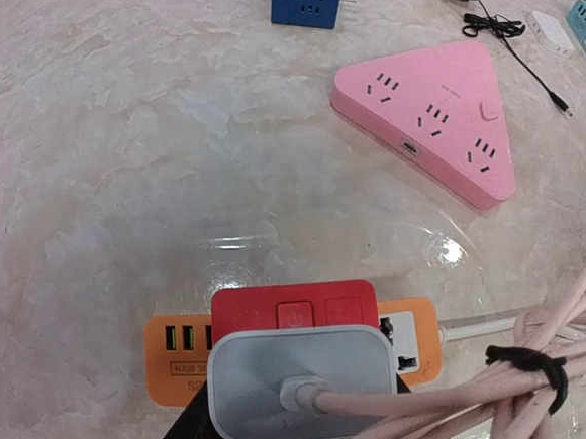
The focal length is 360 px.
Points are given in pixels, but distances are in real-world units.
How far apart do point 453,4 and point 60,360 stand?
50.2 cm

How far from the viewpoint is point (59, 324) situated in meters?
0.195

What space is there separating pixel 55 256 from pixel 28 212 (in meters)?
0.047

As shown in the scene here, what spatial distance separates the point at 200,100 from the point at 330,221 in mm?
137

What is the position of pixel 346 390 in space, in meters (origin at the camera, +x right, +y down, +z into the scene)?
(0.012, 0.040, 0.076)

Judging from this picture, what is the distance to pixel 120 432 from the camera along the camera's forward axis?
0.175m

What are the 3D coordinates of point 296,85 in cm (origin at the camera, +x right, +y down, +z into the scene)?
(0.3, -10.6, 26.9)

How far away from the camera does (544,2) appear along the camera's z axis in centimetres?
37.4

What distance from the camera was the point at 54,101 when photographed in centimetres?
25.4

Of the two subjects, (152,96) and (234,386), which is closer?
(234,386)

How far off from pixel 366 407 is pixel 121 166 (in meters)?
0.233

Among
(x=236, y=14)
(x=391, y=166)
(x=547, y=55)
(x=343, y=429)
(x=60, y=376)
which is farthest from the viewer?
(x=547, y=55)

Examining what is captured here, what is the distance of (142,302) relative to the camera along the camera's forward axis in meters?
0.205

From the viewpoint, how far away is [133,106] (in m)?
0.255

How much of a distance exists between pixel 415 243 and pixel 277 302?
144 millimetres

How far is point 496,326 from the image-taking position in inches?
8.31

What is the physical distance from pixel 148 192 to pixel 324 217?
0.121 m

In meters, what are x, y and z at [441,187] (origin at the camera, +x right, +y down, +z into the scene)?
(0.108, -0.023, 0.244)

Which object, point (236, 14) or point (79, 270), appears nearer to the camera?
point (79, 270)

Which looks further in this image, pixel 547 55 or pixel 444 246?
pixel 547 55

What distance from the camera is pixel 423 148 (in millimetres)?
225

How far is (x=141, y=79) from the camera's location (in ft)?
0.868

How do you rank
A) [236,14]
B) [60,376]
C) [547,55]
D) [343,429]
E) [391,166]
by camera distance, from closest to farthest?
[343,429] → [60,376] → [391,166] → [236,14] → [547,55]
